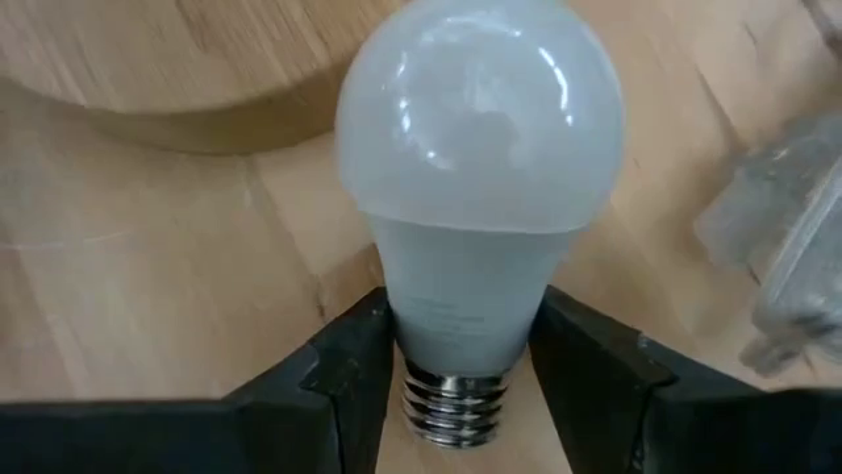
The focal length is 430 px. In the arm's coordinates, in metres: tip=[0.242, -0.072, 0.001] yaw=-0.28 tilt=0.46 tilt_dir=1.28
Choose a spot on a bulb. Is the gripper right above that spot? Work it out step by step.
Bulb: pixel (480, 112)
Spot straight below the gripper: (460, 305)
Error right in the picture: about -0.001 m
Error up in the picture: about 0.031 m
Picture right, in the arm's axes = (cos(yaw), sin(yaw)) = (cos(-0.28), sin(-0.28)) = (0.961, -0.276)
Picture up, in the arm's axes = (-sin(yaw), cos(yaw)) = (0.276, 0.961)
Move = error right * picture right + error up * picture up = -0.001 * (0.961, -0.276) + 0.031 * (0.276, 0.961) = (0.008, 0.030) m
Goal = tip + move = (0.242, -0.072) + (0.008, 0.030) = (0.250, -0.042) m
Distance to move = sqrt(0.008^2 + 0.030^2) = 0.031 m
Lined up (within 0.02 m)? 0.031 >= 0.02, so no
